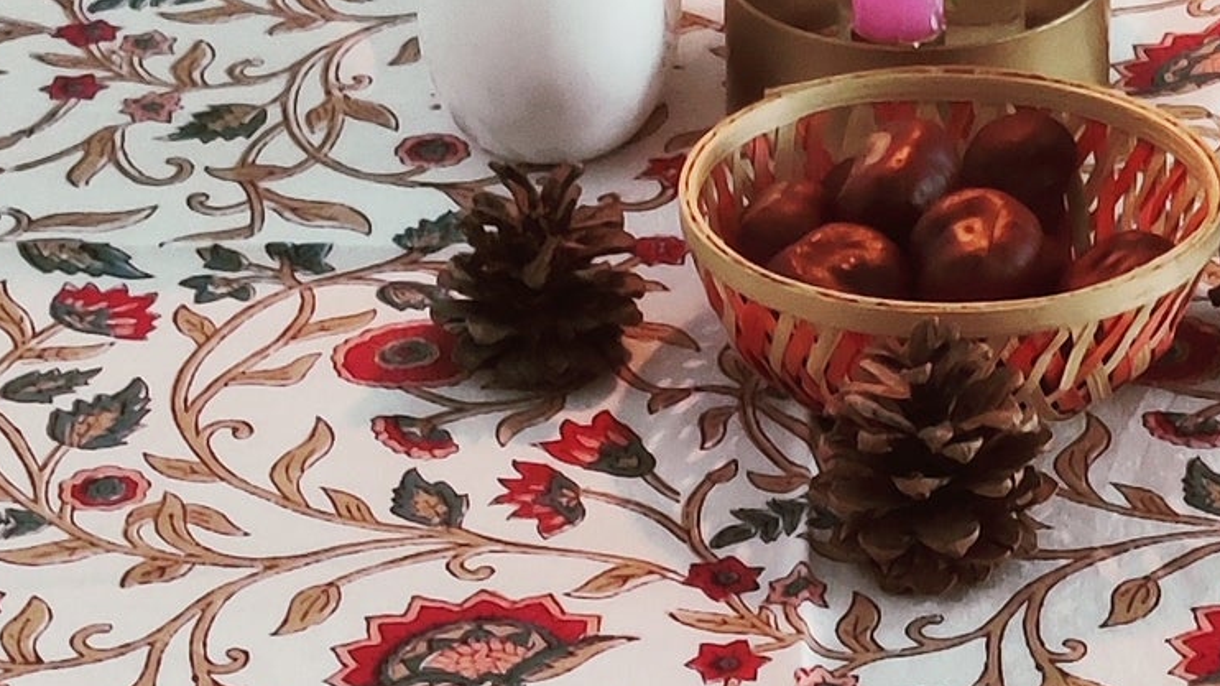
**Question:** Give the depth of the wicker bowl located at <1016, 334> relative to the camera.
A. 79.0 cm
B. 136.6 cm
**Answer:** B.

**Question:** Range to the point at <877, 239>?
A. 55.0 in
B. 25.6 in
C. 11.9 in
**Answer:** A.

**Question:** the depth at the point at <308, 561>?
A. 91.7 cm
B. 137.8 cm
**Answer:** B.

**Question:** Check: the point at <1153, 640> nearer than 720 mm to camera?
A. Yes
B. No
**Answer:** B.

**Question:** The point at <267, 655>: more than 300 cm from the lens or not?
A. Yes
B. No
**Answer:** B.

